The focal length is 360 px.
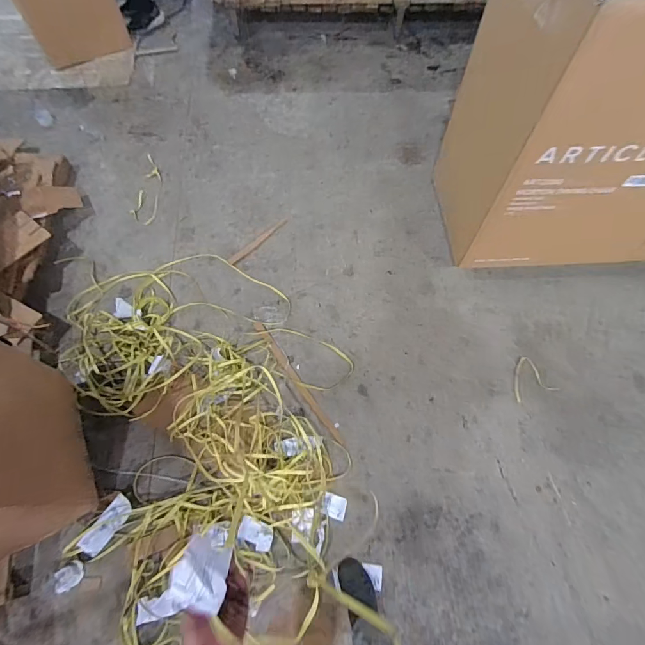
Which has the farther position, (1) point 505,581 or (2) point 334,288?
(2) point 334,288

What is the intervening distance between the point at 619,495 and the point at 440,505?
2.284 feet

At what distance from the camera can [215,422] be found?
1417 mm

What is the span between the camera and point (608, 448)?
1.492m

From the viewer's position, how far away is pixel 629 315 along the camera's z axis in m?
1.744

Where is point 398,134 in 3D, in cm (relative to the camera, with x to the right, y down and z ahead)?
(48.3, -120.0, 232.1)

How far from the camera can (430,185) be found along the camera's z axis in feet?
6.723

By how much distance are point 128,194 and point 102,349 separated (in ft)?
2.881

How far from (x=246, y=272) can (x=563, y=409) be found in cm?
155.1

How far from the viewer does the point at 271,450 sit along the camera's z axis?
1.448 m

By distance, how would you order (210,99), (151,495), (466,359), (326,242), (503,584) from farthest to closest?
1. (210,99)
2. (326,242)
3. (466,359)
4. (151,495)
5. (503,584)

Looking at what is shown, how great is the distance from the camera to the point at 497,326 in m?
1.706

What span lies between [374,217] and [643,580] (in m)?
1.845

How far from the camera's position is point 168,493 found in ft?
4.675

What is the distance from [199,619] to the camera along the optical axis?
1.644 ft

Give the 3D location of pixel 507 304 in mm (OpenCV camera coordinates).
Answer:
(879, -84, 1734)

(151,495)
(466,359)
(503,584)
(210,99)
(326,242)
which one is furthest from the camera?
(210,99)

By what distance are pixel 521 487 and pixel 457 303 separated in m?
0.818

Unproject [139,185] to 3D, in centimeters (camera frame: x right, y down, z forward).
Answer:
(-99.7, -74.6, 198.8)

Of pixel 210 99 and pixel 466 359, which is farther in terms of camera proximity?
pixel 210 99

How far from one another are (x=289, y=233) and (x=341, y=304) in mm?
498

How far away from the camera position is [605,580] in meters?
1.274

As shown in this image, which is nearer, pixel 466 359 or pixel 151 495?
pixel 151 495
